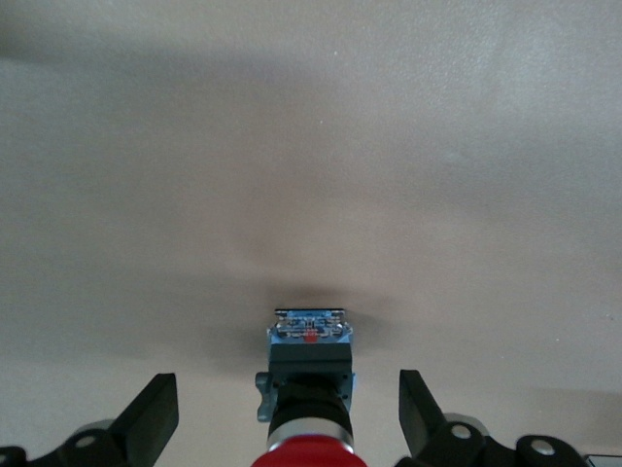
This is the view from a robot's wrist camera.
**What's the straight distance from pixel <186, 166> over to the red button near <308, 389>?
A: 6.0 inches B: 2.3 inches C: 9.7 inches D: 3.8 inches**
D

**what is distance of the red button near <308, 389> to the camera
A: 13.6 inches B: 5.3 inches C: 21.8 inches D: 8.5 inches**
B

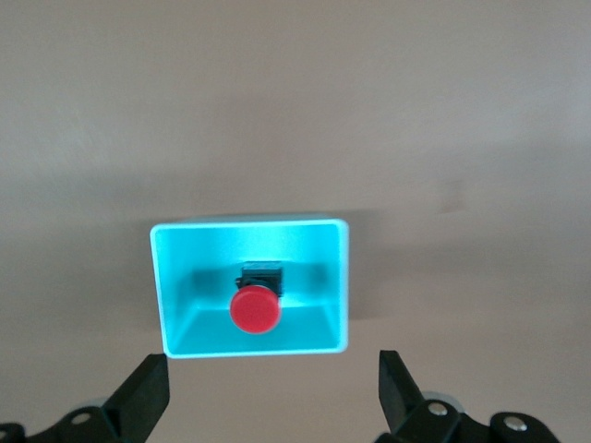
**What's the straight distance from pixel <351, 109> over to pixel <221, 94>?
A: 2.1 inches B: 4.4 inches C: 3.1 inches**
B

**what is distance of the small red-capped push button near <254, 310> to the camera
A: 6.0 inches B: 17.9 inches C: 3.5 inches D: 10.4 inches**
D

